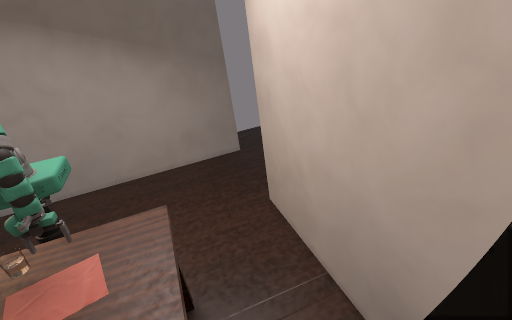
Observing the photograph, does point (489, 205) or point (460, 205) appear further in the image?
point (460, 205)

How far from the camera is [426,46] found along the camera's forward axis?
73.2 centimetres

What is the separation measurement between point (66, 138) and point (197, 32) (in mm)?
1707

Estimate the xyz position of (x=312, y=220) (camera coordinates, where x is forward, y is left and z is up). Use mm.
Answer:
(1755, -360, -385)

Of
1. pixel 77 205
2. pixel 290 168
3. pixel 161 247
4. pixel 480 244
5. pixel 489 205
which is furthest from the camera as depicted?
pixel 77 205

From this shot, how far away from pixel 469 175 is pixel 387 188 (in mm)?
319

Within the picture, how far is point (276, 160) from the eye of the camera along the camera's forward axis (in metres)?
2.075

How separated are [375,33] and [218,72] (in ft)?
7.864

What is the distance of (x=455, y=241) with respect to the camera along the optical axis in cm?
81.4

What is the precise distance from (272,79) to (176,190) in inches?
66.15

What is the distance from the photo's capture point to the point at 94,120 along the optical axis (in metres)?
2.806

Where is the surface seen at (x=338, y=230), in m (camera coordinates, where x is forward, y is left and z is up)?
(1.469, -0.440, -0.376)

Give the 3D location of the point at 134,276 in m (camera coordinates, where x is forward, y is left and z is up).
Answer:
(0.968, 0.427, -0.409)

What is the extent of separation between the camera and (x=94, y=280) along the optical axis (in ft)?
3.196

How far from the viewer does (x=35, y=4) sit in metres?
2.305

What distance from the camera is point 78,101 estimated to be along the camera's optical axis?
2690 millimetres

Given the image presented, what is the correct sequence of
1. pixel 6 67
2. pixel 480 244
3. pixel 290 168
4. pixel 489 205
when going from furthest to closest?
pixel 6 67 → pixel 290 168 → pixel 480 244 → pixel 489 205

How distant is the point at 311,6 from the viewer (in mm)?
1150

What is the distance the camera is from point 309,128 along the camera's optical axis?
57.37 inches

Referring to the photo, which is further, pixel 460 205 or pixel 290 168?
pixel 290 168

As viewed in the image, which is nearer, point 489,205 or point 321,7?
point 489,205

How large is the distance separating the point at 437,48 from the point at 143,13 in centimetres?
266.9

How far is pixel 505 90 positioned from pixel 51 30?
310.8cm
